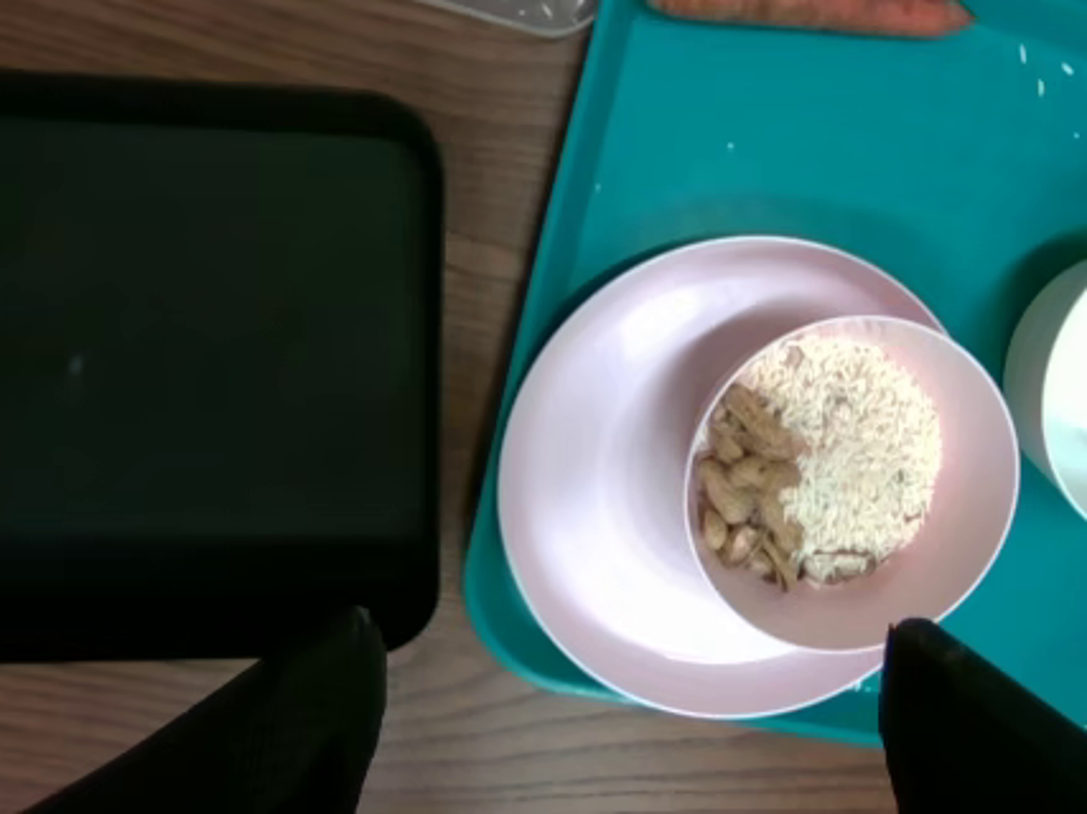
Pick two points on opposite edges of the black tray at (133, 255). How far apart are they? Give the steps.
Actual size ≈ 20.0 cm
Edge pixels: (131, 82), (131, 657)
Size in pixels = 657 − 82 = 575 px
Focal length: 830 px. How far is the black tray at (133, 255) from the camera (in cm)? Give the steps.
Depth = focal length × actual size ÷ size in pixels = 830 × 20.0 ÷ 575 = 28.9 cm
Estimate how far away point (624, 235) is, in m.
0.31
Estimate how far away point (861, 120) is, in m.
0.31
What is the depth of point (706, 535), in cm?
30.0
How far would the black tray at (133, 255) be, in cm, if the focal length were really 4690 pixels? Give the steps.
Depth = focal length × actual size ÷ size in pixels = 4690 × 20.0 ÷ 575 = 163.1 cm
